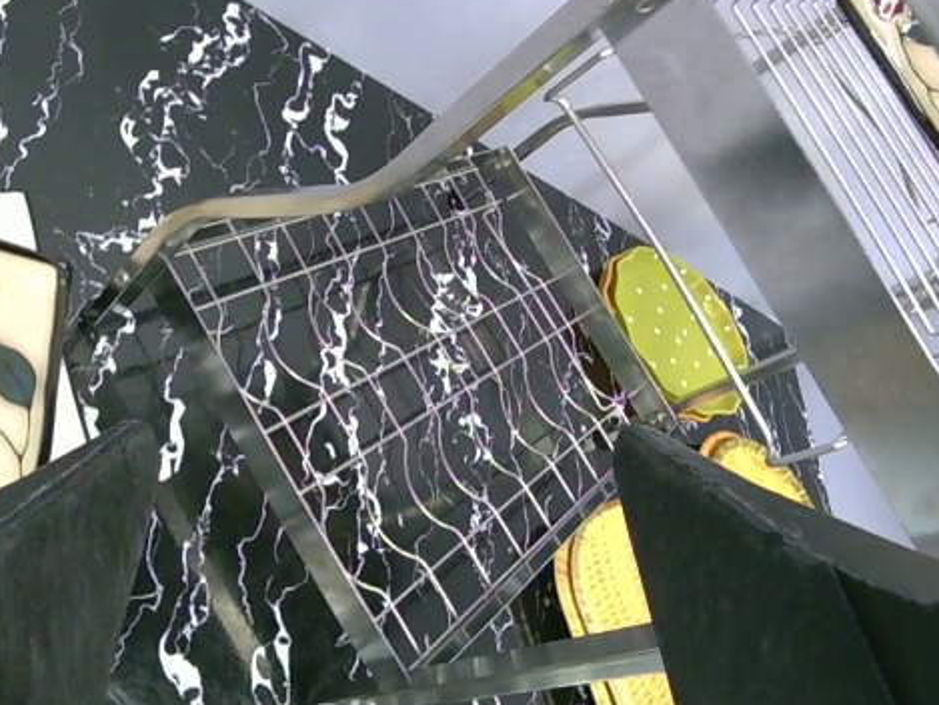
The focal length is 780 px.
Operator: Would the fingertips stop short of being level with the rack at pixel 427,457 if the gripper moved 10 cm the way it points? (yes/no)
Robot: Yes
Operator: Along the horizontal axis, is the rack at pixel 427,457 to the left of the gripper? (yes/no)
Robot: No
